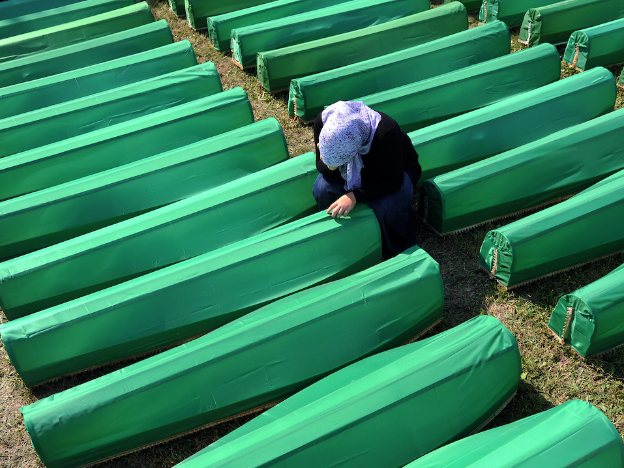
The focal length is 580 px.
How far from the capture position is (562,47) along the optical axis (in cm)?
695

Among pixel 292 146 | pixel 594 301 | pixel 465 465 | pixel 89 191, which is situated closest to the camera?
pixel 465 465

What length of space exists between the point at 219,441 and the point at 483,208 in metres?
2.81

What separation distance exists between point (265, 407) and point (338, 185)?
1728 millimetres

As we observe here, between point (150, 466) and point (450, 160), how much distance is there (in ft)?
11.1

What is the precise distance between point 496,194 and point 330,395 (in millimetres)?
2347

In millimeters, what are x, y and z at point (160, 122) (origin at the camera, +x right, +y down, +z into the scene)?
(-1407, -1033, 5412)

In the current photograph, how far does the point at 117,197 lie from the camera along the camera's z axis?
15.9ft

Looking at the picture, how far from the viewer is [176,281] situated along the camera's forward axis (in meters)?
4.04

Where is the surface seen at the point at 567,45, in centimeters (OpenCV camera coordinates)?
(285, -211, 655)

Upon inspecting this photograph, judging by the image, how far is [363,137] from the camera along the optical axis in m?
3.94

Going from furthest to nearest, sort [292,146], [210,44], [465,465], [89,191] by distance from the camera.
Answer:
[210,44], [292,146], [89,191], [465,465]

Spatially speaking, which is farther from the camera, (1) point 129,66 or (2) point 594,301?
(1) point 129,66

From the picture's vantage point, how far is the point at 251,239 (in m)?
4.39

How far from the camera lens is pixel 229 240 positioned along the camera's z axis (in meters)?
4.59

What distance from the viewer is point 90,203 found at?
480cm

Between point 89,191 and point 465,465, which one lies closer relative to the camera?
point 465,465

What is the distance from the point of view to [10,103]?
5896mm

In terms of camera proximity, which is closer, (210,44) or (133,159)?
(133,159)

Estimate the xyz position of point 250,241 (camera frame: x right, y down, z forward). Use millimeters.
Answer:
(-457, 56, 4343)

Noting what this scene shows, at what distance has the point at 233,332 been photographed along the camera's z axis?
12.2ft

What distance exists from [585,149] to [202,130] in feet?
11.2

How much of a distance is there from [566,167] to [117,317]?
3766 mm
